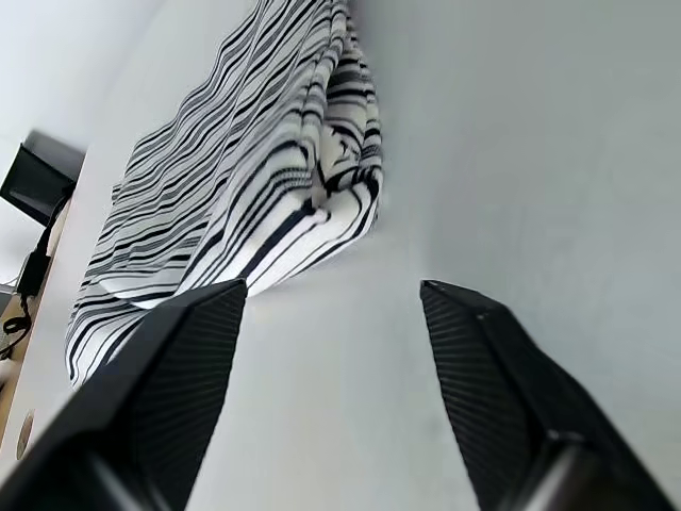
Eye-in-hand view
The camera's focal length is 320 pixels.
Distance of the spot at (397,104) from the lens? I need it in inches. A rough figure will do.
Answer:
6 inches
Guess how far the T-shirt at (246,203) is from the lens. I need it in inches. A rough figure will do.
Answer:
5 inches
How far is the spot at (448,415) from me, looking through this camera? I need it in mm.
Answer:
91 millimetres
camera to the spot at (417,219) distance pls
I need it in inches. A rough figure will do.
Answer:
5 inches
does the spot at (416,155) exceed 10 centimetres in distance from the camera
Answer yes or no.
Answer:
yes
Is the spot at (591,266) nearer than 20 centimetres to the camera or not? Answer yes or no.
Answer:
yes
